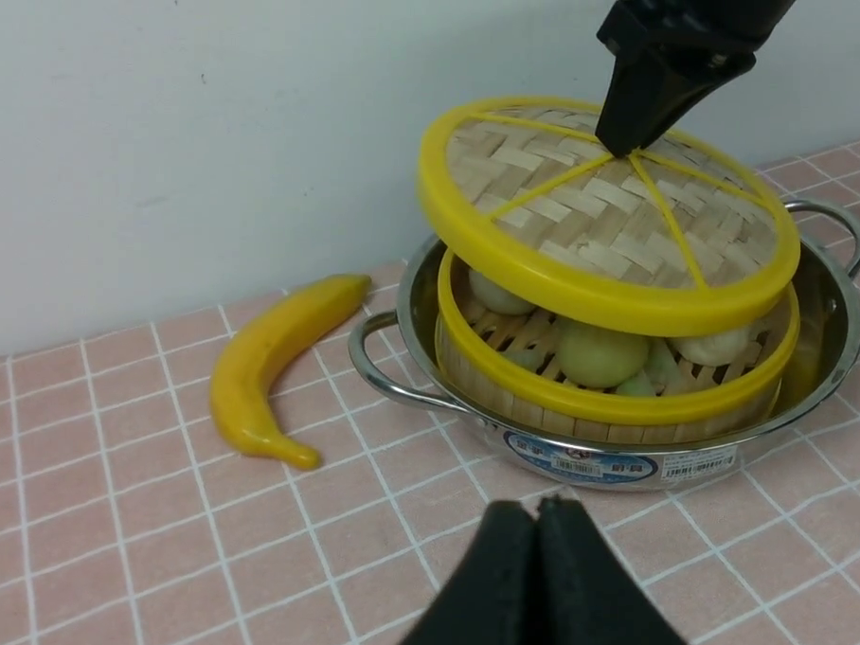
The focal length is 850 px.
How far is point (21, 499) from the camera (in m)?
0.49
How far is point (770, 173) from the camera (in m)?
0.77
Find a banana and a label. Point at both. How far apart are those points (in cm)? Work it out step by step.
Banana: at (312, 311), depth: about 57.7 cm
Label: at (695, 465), depth: about 44.0 cm
Difference across the image: about 24.6 cm
Depth difference = 57.7 - 44.0 = 13.7 cm
Total distance = sqrt(difference across the image^2 + depth difference^2) = sqrt(24.6^2 + 13.7^2) = 28.2 cm
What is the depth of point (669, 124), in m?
0.45
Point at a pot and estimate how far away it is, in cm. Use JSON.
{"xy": [582, 462], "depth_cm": 43.8}
